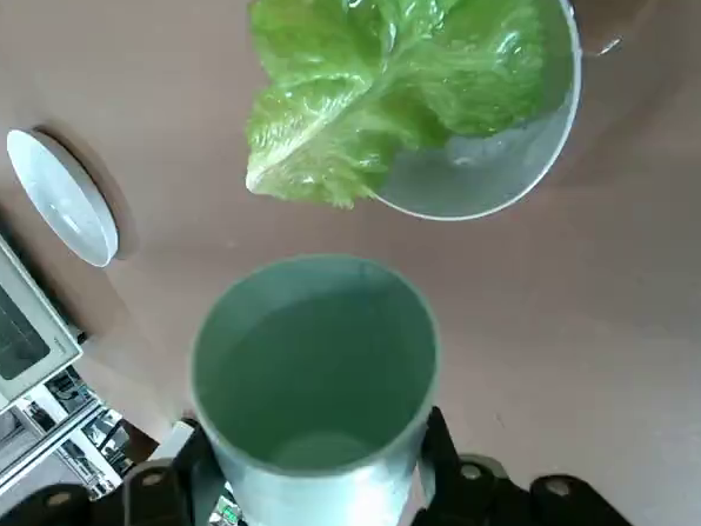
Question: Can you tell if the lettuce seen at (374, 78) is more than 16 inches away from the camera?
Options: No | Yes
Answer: No

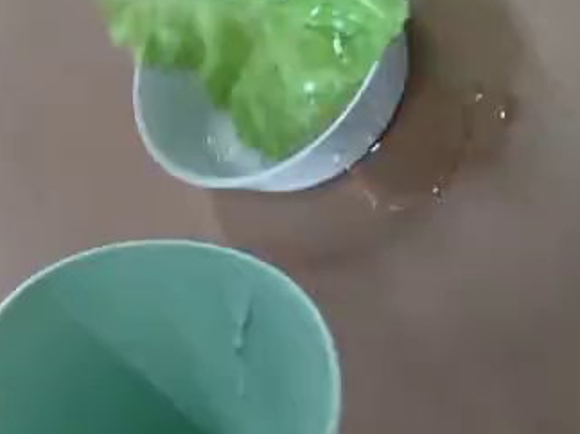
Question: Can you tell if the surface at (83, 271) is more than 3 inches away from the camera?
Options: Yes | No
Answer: Yes

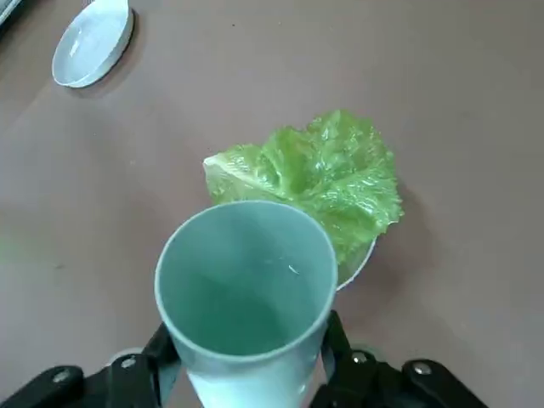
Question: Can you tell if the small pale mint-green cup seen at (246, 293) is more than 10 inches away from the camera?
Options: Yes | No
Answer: No

